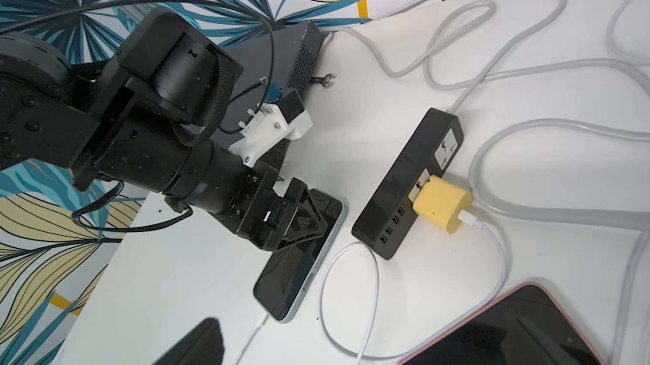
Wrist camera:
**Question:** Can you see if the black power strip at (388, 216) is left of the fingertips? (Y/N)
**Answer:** N

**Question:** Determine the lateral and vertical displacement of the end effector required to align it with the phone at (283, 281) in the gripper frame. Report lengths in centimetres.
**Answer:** 9.8 left, 18.7 down

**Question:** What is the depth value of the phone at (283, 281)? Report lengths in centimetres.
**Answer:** 35.5

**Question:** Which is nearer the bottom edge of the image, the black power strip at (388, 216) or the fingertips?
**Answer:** the fingertips

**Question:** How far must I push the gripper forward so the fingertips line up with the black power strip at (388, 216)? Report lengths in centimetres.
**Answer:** 17.4

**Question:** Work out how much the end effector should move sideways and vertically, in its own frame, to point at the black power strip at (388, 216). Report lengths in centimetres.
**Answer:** 2.3 right, 8.1 down

